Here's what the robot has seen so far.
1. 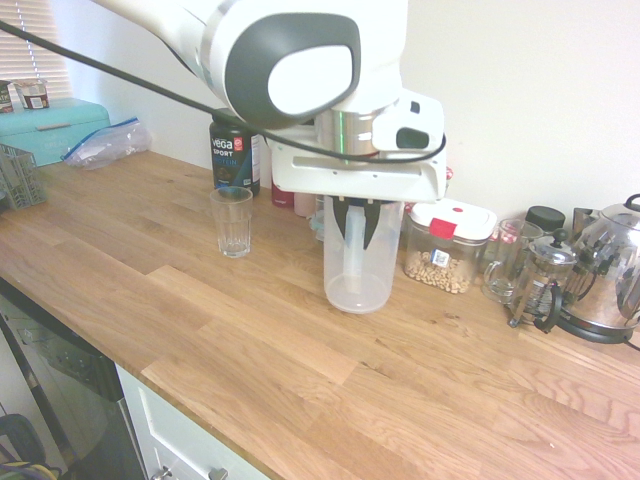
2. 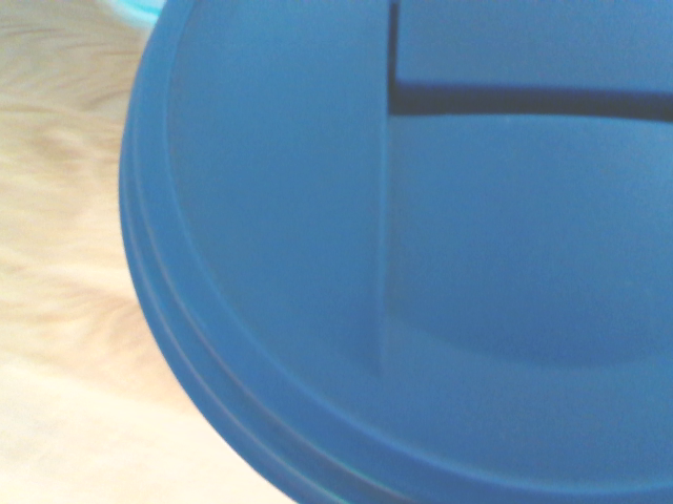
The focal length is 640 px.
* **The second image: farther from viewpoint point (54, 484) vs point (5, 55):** point (5, 55)
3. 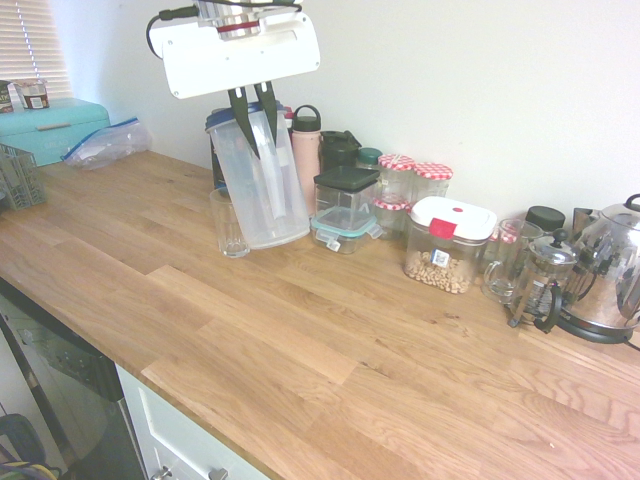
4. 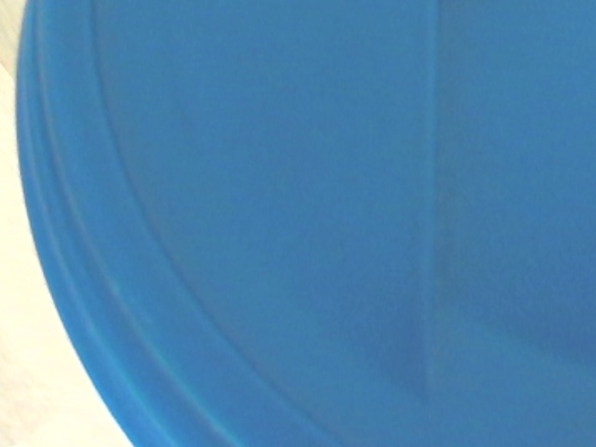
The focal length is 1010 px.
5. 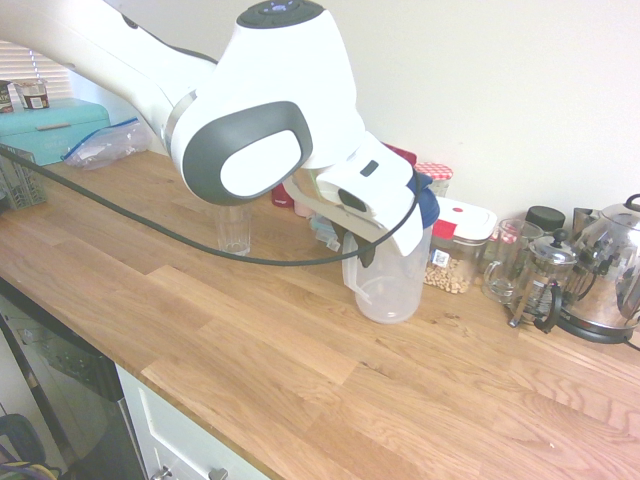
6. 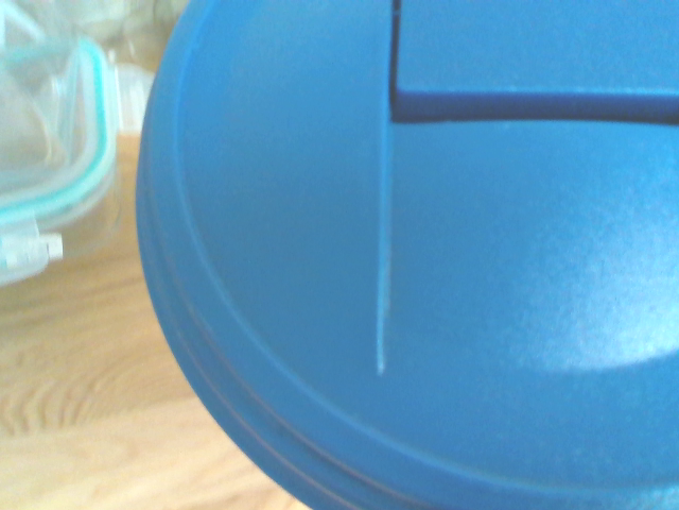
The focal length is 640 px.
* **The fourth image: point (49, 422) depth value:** 402 millimeters
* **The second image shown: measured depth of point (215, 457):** 323 millimeters
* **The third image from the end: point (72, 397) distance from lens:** 402 millimeters
